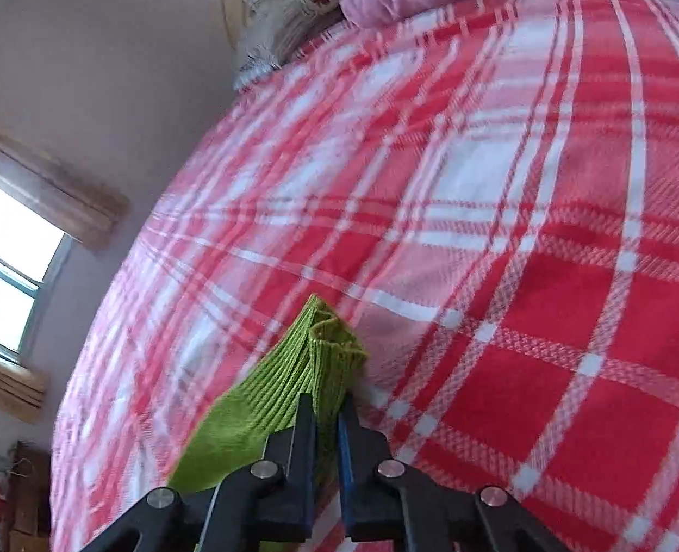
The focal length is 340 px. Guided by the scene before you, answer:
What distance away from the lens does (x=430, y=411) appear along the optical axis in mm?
120

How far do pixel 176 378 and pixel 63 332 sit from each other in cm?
208.1

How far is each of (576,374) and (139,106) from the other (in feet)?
7.38

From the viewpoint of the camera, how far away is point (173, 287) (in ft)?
1.36

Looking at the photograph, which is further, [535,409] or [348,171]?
[348,171]

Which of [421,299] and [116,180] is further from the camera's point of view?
[116,180]

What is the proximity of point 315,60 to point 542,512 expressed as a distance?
742 mm

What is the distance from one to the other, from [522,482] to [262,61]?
3.627 feet

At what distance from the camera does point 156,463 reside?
23.5 cm

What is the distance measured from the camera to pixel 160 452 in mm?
238

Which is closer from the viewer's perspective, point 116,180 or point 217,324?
point 217,324

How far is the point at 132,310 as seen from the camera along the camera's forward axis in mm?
552

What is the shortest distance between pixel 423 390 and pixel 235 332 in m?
0.17

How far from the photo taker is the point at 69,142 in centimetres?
137.6

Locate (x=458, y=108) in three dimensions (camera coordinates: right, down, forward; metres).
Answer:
(0.088, -0.126, 0.215)

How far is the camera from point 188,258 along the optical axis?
425mm

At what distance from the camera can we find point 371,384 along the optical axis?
145mm

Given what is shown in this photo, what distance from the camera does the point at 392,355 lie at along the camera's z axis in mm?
146

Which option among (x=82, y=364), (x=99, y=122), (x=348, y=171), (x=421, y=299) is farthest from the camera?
(x=99, y=122)

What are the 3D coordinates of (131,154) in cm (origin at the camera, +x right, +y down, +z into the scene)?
(-122.7, -77.8, 163.4)

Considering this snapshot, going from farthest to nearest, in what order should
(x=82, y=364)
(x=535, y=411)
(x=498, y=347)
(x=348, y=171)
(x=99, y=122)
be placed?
(x=99, y=122) > (x=82, y=364) > (x=348, y=171) > (x=498, y=347) > (x=535, y=411)

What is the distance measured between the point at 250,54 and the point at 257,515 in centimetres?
125.7

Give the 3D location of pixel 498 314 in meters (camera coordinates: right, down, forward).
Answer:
(0.064, 0.014, 0.123)
